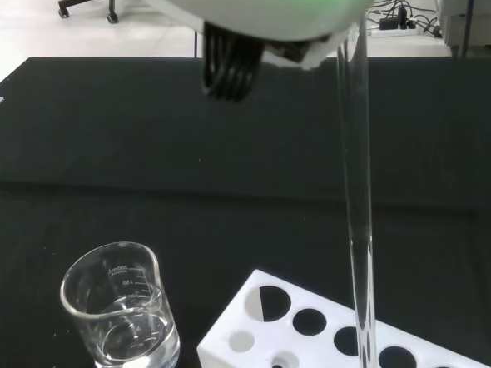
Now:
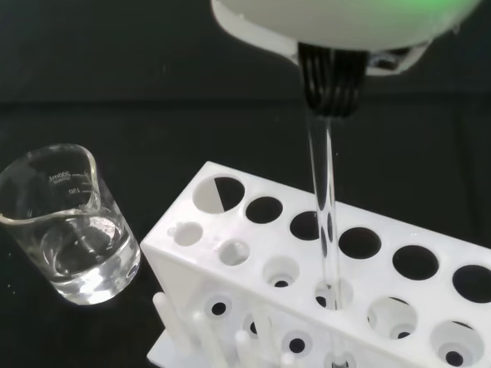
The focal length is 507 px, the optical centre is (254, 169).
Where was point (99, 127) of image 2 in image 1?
[141, 213]
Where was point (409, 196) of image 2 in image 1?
[430, 306]
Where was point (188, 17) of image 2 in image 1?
[224, 112]
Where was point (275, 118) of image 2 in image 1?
[304, 218]
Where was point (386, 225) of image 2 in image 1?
[421, 346]
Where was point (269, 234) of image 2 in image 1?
[315, 347]
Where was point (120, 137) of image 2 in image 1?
[160, 225]
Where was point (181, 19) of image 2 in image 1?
[217, 113]
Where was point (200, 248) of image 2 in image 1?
[252, 356]
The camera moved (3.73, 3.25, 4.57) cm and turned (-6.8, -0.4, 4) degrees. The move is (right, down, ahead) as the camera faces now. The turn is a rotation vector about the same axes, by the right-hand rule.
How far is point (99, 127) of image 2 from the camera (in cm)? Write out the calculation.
Same point in image 1: (141, 213)
Lens distortion: small
With the camera's turn undone = (141, 213) rotated by (6.8, 0.4, -4) degrees = (146, 160)
Shift in x = 146 - 99 = 47 px
Pixels from centre = 146 - 254 = -108 px
Depth = (focal length × move right - pixels from centre × move ahead) / shift = (507 × 3.73 - (-108) × 4.57) / 47 = (1891.11 - (-493.56)) / 47 = 2384.67 / 47 = 50.7 cm
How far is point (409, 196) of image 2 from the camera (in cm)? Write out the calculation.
Same point in image 1: (430, 306)
Lens distortion: small
With the camera's turn undone = (430, 306) rotated by (6.8, 0.4, -4) degrees = (437, 231)
Shift in y = 231 - 196 = 35 px
Pixels from centre = 231 - 169 = 62 px
Depth = (focal length × move down - pixels from centre × move ahead) / shift = (507 × 3.25 - 62 × 4.57) / 35 = (1647.75 - 283.34) / 35 = 1364.41 / 35 = 39.0 cm
